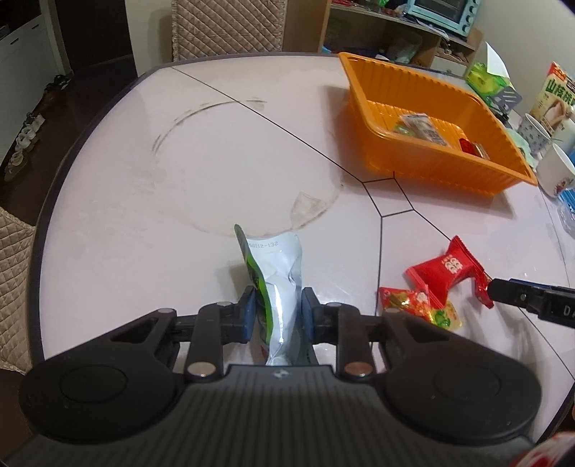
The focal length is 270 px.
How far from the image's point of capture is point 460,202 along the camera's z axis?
0.28 m

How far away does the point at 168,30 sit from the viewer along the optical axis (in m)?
0.91

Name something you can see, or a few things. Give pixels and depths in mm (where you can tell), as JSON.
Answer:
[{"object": "tissue box", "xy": [484, 81], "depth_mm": 489}, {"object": "carton", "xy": [556, 93]}]

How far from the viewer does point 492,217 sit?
27.6 centimetres

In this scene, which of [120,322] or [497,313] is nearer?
[120,322]

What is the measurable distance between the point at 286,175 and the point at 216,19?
91.8 cm

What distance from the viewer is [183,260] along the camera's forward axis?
0.21 m

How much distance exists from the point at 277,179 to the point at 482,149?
306 mm

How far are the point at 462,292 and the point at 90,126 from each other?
507mm

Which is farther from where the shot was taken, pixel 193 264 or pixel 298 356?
pixel 193 264

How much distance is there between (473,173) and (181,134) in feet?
1.16

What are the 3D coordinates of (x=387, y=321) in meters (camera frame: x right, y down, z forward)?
(0.038, 0.034, 0.086)

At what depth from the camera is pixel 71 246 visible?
0.20 metres

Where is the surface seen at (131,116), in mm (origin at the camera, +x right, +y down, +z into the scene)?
(-209, -154, 309)

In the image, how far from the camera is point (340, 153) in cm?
29.7

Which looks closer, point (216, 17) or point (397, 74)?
point (397, 74)

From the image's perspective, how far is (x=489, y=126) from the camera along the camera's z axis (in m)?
0.32

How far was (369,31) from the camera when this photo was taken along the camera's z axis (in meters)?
1.11
